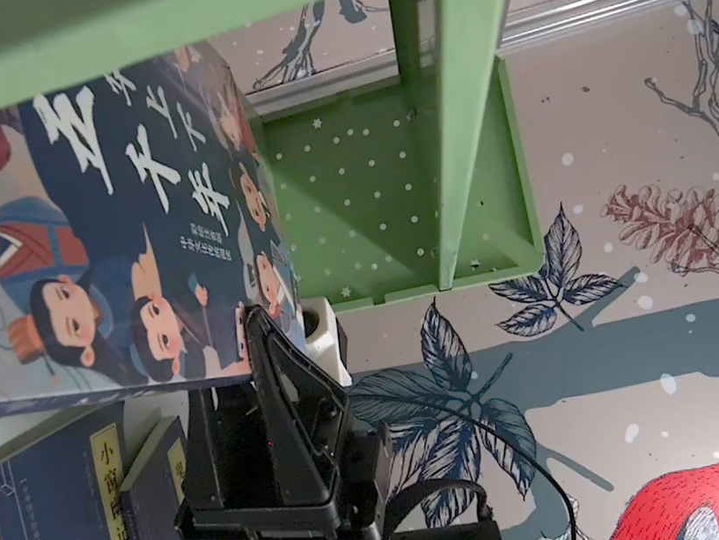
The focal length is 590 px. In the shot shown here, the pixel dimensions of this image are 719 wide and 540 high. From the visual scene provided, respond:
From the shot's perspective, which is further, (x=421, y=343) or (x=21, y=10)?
(x=421, y=343)

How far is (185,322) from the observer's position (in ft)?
0.694

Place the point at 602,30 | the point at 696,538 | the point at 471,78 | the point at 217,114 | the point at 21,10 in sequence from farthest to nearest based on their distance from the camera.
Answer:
the point at 602,30, the point at 696,538, the point at 217,114, the point at 471,78, the point at 21,10

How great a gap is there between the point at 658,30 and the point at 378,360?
0.582m

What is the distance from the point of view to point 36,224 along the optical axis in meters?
0.151

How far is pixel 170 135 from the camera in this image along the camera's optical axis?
258 millimetres

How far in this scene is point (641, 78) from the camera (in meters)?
0.907

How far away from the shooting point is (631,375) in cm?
85.1

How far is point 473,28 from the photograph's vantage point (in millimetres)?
109

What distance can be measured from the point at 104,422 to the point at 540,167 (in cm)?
70.6

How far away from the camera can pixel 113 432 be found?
416mm

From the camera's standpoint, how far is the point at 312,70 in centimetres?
92.3

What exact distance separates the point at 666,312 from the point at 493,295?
0.715ft

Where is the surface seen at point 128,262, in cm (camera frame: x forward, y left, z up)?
(18.9, 7.7, 0.2)

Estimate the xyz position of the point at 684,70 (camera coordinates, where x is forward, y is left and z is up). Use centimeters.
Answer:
(89.9, -43.3, 25.0)

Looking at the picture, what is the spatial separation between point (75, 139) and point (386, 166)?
42.4 cm

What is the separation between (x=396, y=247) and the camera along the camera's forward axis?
577 millimetres

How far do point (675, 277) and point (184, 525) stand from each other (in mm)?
770

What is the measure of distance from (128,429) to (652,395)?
0.689 meters

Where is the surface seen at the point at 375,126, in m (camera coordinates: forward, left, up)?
(0.594, -0.011, 0.129)

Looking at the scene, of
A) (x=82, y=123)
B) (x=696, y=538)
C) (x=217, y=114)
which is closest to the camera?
(x=82, y=123)

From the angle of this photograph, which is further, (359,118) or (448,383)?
(448,383)
